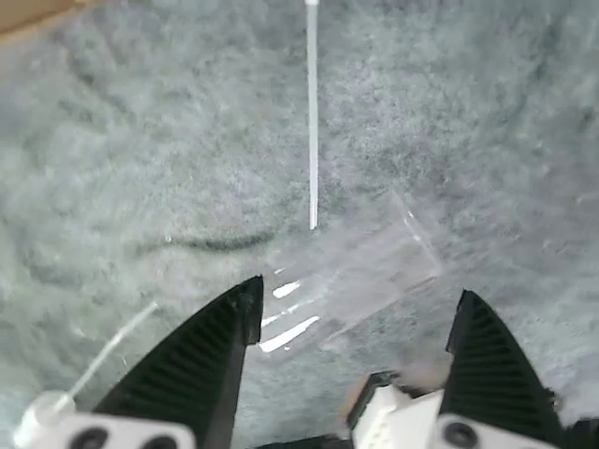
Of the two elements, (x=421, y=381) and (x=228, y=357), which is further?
(x=421, y=381)

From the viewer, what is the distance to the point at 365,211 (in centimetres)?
19.9

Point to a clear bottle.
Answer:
(365,267)

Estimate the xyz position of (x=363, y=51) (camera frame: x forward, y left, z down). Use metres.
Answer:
(0.163, -0.021, -0.067)

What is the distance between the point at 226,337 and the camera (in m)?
0.105

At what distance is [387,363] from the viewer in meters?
0.252

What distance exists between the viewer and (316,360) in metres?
0.247

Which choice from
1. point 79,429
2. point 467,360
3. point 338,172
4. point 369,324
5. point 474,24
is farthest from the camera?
point 369,324

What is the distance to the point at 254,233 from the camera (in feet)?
0.657

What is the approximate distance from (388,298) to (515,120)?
0.106m

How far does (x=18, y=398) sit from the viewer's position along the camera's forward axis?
24.6cm

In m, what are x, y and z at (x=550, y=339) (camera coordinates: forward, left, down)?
(0.248, -0.142, 0.066)

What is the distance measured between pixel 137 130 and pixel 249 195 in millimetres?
53

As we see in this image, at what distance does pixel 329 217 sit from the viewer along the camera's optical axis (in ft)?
0.653

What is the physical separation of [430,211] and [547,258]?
0.071 metres

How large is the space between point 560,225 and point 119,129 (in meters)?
0.208

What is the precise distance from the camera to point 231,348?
103mm

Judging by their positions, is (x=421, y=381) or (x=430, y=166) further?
(x=421, y=381)
